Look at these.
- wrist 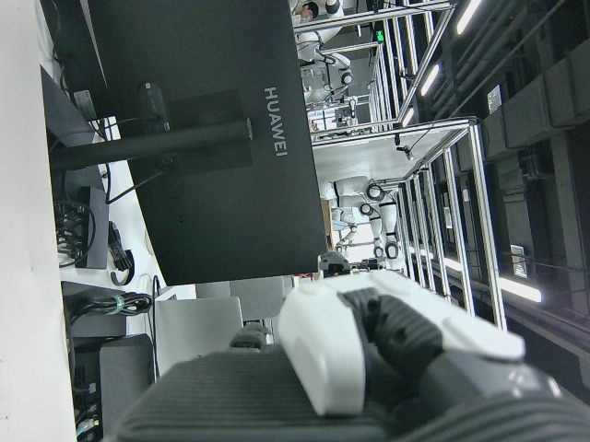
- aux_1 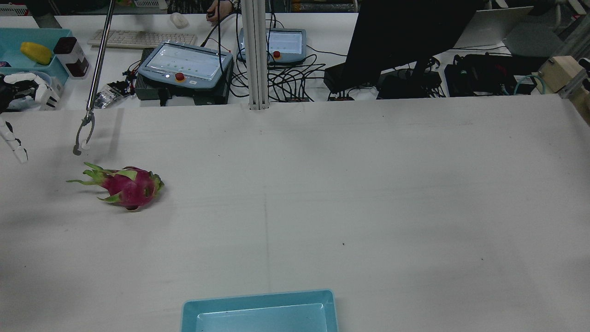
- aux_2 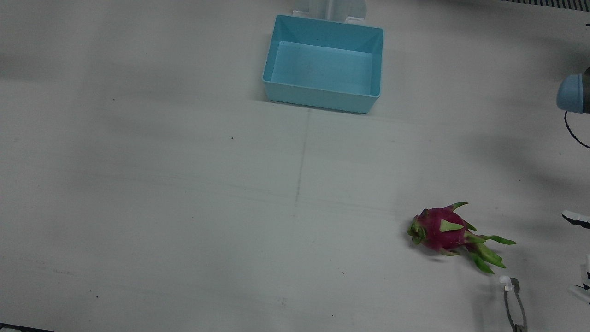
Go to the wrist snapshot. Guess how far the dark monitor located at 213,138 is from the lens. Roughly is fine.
61 cm from the camera.
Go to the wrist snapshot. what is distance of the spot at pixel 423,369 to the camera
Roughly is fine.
8 cm.
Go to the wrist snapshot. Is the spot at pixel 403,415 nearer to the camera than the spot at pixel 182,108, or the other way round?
The spot at pixel 403,415.
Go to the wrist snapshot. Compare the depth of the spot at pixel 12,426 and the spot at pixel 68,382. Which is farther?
the spot at pixel 68,382
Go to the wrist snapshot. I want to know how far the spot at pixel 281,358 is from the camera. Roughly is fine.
About 10 cm from the camera.
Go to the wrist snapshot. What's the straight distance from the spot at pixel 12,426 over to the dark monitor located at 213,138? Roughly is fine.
They're about 41 cm apart.
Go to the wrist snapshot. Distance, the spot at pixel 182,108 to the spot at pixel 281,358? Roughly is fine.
Estimated: 65 cm.
